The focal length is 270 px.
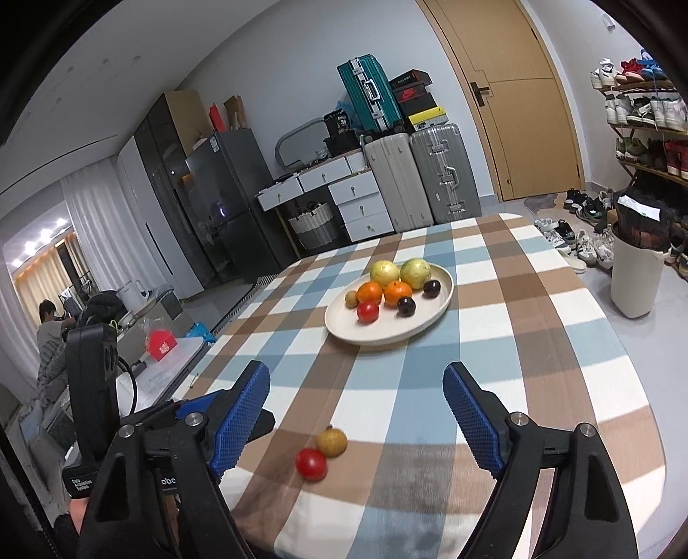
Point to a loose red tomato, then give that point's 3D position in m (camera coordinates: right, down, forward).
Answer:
(311, 463), at (-0.039, 0.143, 0.194)

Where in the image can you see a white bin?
(637,275)

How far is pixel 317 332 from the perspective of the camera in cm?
42.7

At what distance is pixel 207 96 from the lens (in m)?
1.962

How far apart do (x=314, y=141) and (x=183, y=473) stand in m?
2.529

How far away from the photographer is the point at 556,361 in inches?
8.07

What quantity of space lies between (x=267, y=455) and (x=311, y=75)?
2.649 meters

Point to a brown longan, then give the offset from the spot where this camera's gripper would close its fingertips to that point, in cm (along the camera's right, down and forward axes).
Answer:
(331,443), offset (-2.4, 9.3, 8.1)

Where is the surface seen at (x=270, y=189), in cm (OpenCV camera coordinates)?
(-70.8, -88.5, 195.2)

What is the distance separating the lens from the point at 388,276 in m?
0.425

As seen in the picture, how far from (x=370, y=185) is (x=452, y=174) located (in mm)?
585

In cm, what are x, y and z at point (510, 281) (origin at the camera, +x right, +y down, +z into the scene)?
(22.8, -2.4, 34.4)

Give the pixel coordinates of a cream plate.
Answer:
(339, 326)

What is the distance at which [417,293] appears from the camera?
0.407m

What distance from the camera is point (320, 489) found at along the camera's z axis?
191 millimetres

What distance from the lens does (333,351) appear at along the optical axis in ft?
1.199

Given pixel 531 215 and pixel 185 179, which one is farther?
pixel 185 179

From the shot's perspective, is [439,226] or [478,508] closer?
[478,508]

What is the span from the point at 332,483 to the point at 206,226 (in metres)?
2.922

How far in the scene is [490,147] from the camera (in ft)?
5.754

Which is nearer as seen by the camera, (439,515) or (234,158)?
(439,515)
